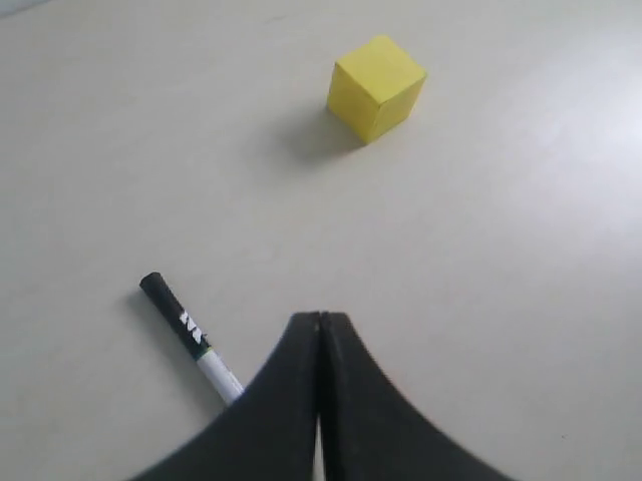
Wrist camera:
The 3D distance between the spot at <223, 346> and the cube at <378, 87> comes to 25.6 centimetres.
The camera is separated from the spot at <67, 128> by 44.5 centimetres.
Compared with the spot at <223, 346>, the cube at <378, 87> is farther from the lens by 6.8 centimetres.
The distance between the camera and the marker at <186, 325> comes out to 37.0 centimetres.
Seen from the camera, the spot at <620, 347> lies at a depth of 40.3 centimetres.
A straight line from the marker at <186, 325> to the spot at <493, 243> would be 26.7 centimetres long.
